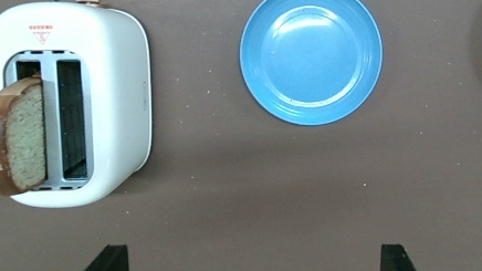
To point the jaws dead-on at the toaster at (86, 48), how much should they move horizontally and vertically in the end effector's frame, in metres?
Move the gripper 0.195 metres left and 0.083 metres up.

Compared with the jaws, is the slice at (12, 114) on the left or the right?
Left.

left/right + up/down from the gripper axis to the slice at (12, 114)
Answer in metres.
In the gripper's own frame, pointing the fingers straight at the slice at (12, 114) calls for a shift of 0.241 metres left and 0.022 metres up.

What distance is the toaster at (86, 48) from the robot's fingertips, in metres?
I estimate 0.358 metres.

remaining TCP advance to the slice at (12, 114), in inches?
9.1 inches.

